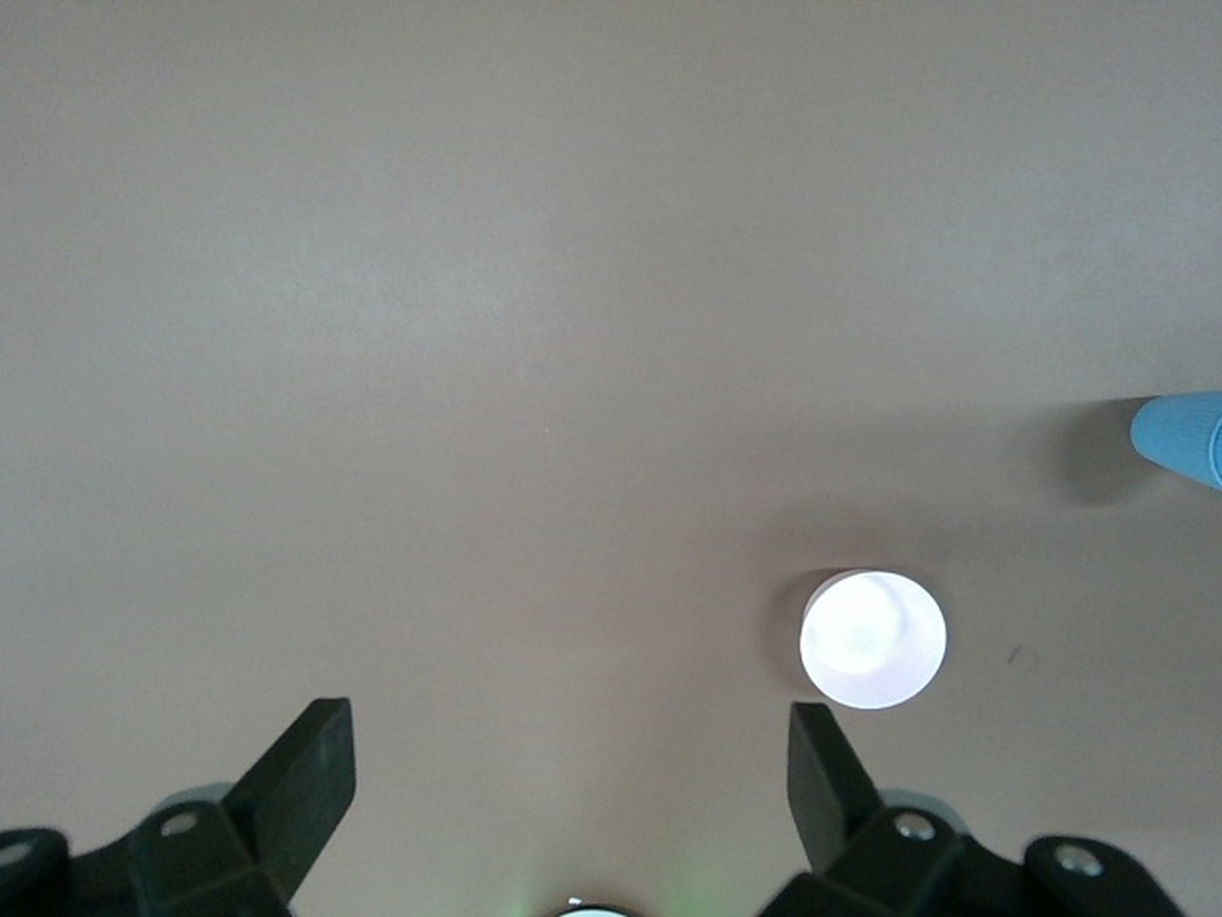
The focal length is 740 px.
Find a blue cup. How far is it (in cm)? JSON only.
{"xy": [1177, 428], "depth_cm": 54.2}
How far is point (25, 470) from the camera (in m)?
0.647
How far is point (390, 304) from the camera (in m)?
0.613
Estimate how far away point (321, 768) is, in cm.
13.8
